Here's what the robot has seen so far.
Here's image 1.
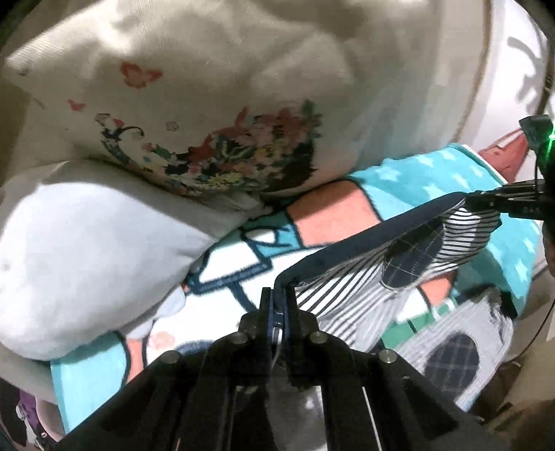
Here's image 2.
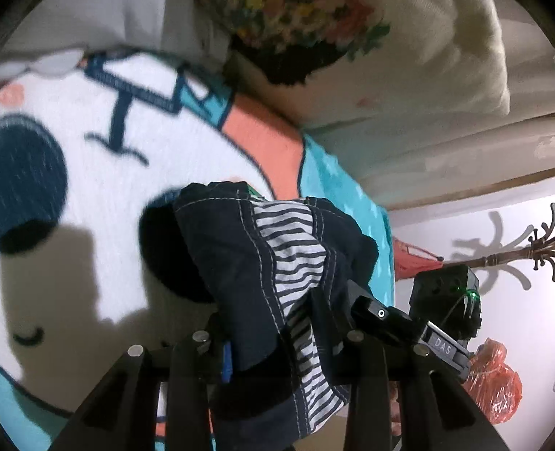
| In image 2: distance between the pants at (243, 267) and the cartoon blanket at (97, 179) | 117 mm |
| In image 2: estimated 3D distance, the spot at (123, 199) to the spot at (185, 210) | 58 mm |
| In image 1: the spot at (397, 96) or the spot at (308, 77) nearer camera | the spot at (308, 77) |
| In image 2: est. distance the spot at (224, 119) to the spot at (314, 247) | 165 mm |
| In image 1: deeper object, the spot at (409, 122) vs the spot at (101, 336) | the spot at (409, 122) |
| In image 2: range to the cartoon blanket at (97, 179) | 111 mm |
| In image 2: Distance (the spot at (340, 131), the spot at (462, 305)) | 339 mm |
